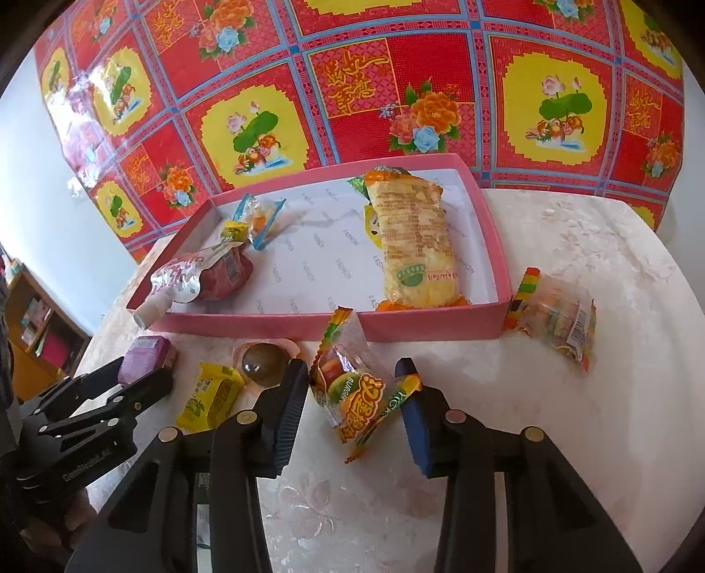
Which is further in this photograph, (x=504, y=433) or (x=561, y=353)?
(x=561, y=353)

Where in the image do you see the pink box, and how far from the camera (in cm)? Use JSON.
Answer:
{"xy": [441, 324], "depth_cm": 11.9}

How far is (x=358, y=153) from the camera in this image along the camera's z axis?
227 millimetres

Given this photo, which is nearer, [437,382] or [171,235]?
[437,382]

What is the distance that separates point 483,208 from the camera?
0.151 meters

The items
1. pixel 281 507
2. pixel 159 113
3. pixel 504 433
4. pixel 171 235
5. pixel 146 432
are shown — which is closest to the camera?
pixel 504 433

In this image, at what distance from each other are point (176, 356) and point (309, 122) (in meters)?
0.226

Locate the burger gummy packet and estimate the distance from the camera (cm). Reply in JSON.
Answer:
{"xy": [356, 392], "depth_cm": 9.7}

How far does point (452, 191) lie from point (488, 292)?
0.117 metres

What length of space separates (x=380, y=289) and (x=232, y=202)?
220 mm

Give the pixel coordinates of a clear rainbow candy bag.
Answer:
(555,317)

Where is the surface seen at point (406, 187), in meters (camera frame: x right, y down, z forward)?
(0.034, -0.068, 0.159)

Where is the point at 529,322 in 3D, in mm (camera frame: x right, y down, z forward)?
(91, 14, 118)

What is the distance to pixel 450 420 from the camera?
73 millimetres

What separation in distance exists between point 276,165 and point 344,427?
0.249m

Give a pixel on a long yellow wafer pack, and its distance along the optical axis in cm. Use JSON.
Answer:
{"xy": [414, 247], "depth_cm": 13.8}

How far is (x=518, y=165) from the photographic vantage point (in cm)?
20.0

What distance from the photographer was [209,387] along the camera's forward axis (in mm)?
126

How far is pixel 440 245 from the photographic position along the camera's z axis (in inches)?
5.45

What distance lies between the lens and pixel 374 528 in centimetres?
8.2

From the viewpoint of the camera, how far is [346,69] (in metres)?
0.165
